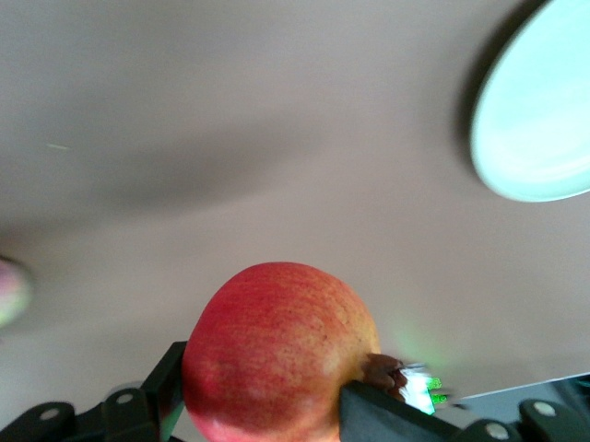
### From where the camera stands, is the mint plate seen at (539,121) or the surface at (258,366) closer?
surface at (258,366)

